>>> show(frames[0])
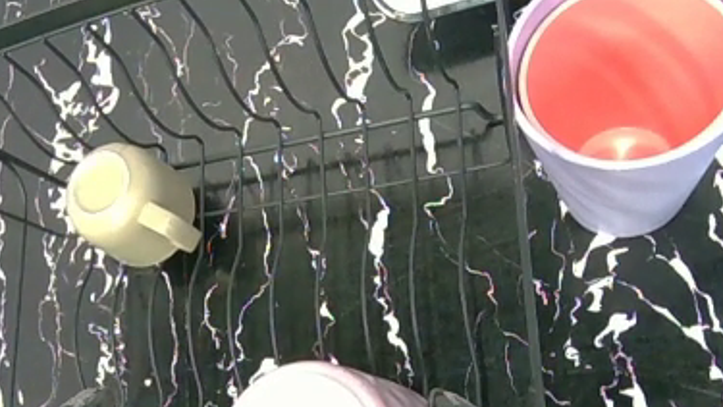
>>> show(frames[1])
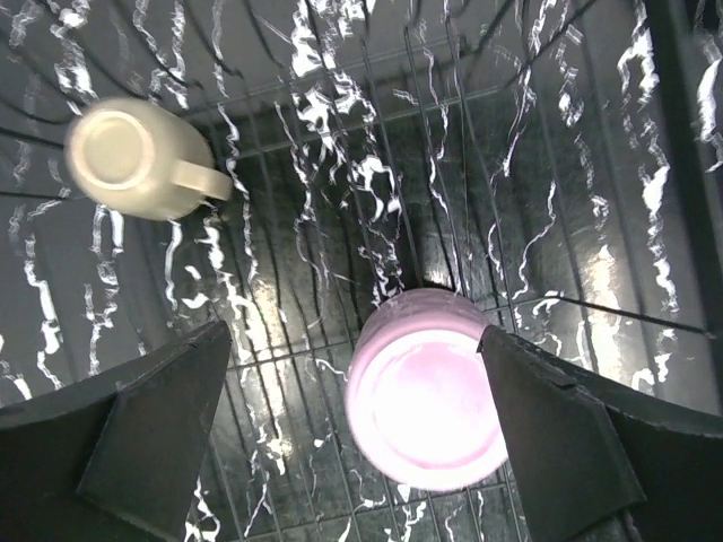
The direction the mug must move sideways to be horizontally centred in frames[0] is right.
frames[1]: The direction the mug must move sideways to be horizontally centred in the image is right.
